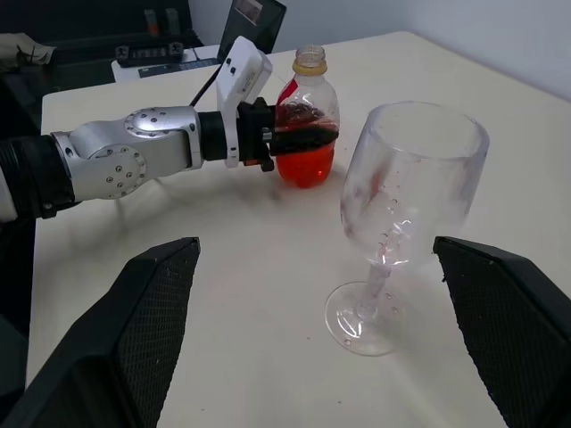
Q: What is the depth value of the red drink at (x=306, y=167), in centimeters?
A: It's 39.3 cm away.
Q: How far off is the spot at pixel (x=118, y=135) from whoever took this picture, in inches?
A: I'd say 12.2 in.
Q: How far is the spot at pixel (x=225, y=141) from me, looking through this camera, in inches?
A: Looks like 13.9 in.
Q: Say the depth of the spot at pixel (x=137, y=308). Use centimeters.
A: Somewhere near 6.4 cm.
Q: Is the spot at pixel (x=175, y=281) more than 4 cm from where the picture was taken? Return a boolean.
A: true
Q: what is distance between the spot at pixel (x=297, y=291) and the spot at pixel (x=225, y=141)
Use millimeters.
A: Best guess: 163 mm.
